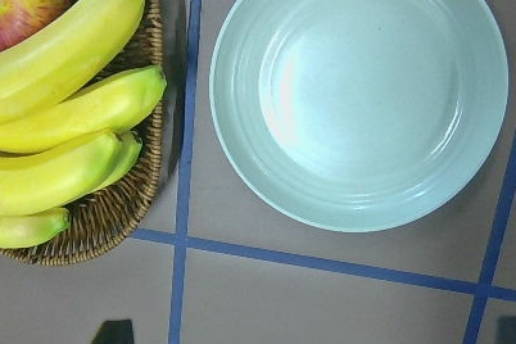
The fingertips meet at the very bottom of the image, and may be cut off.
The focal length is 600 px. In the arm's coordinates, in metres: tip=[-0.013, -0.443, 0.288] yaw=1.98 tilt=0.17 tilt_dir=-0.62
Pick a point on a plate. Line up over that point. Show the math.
Plate: pixel (358, 76)
Spot straight below the gripper: (351, 125)
Error right in the picture: about 0.004 m
Error up in the picture: about 0.034 m
Picture right, in the arm's axes = (cos(yaw), sin(yaw)) = (cos(1.98), sin(1.98)) = (-0.398, 0.917)
Picture up, in the arm's axes = (-sin(yaw), cos(yaw)) = (-0.917, -0.398)
Move = error right * picture right + error up * picture up = 0.004 * (-0.398, 0.917) + 0.034 * (-0.917, -0.398) = (-0.033, -0.010) m
New position = tip + move = (-0.013, -0.443) + (-0.033, -0.010) = (-0.046, -0.453) m
Length of the move = sqrt((-0.033)^2 + (-0.010)^2) = 0.034 m
Lined up already (within 0.02 m)? 0.034 >= 0.02, so no
